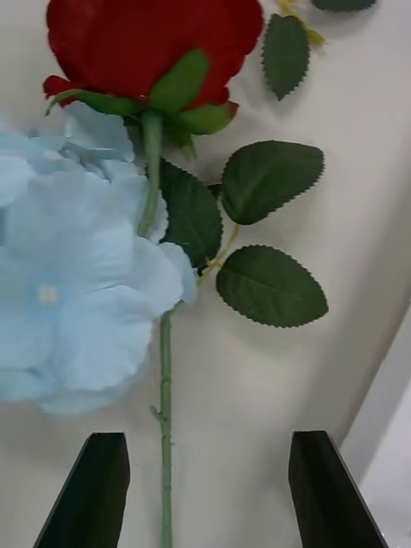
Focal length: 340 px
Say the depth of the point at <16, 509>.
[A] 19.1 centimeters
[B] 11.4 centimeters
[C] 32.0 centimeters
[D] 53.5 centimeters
[A]
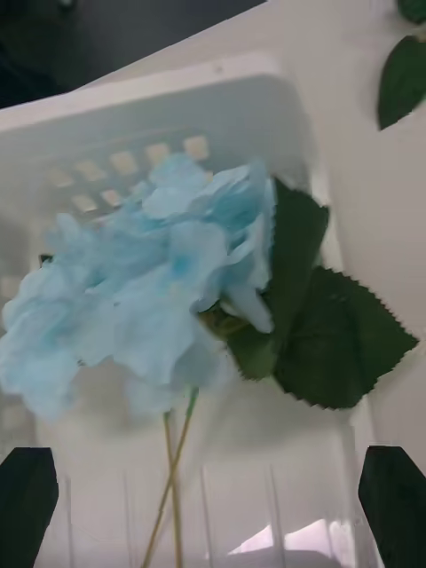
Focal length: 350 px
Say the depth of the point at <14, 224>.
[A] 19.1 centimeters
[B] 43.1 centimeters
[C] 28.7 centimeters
[C]
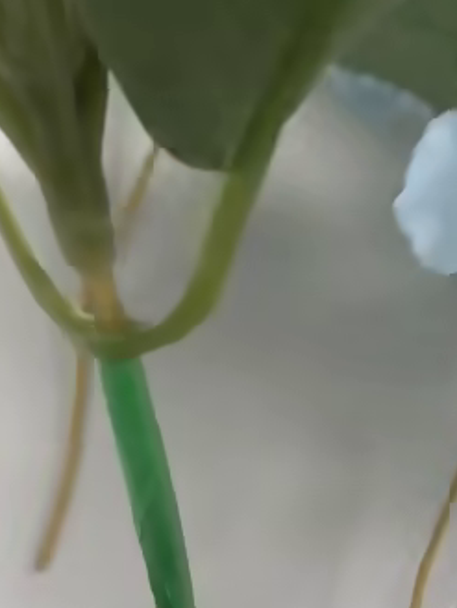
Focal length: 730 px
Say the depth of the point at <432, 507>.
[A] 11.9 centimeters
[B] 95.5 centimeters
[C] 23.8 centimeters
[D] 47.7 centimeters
[C]
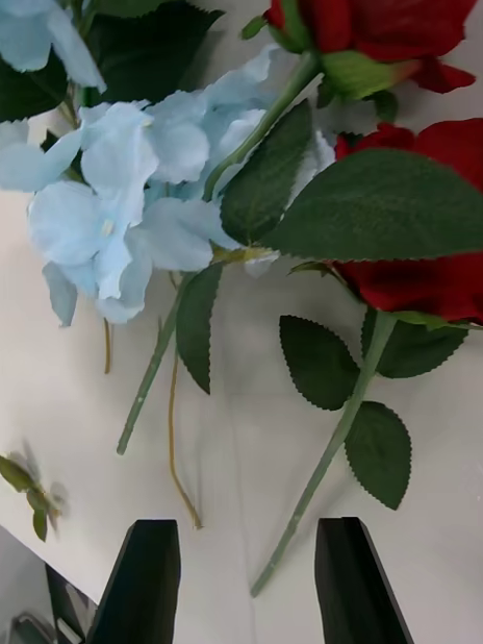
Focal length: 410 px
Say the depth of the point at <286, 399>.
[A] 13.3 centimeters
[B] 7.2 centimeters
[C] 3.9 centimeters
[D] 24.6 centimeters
[D]
